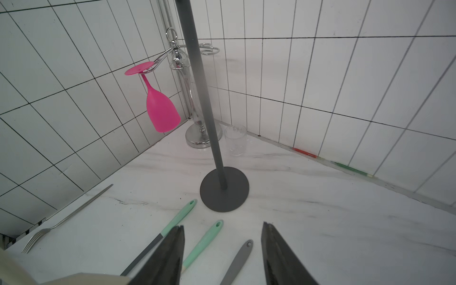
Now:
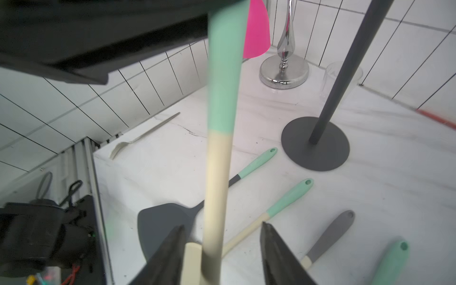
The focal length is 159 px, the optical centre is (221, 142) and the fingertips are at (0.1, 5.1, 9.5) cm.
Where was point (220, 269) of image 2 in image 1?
out of view
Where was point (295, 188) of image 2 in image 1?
[208, 233]
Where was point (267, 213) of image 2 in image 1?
[184, 264]
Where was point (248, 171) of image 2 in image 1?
[169, 228]
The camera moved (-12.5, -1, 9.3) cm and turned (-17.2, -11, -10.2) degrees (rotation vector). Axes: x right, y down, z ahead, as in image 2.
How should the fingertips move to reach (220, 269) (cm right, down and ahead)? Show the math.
Same point in image 1: out of view, so can't triangulate
Depth by eye ≈ 9.4 cm
Right of the camera ≈ -0.1 cm
Down from the camera ≈ 7.0 cm
Offset = (right, down, depth) − fingertips = (-0.1, 7.0, 9.4) − (0.1, 5.1, 9.5) = (-0.2, 1.9, -0.1) cm
Is that point where the fingertips would close? maybe
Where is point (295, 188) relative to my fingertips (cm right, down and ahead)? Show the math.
Same point in image 1: (208, 233)
Lens distortion: small
Corrected for the turn = (208, 233) rotated by (17.2, 11, 10.2) degrees = (228, 177)
Shift in x = 228 − 295 = -67 px
Pixels from centre = 228 − 221 = 7 px
Depth = (focal length × move right − pixels from centre × move ahead) / shift = (159 × (-12.5) − 7 × 9.3) / (-67) = (-1987.5 − 65.1) / (-67) = -2052.6 / (-67) = 30.6 cm
Right of the camera ≈ 14.2 cm
Down from the camera ≈ 8.3 cm
Offset = (right, down, depth) − fingertips = (14.2, 8.3, 30.6) − (0.1, 5.1, 9.5) = (14.1, 3.2, 21.1) cm
Is that point where the fingertips would close? no
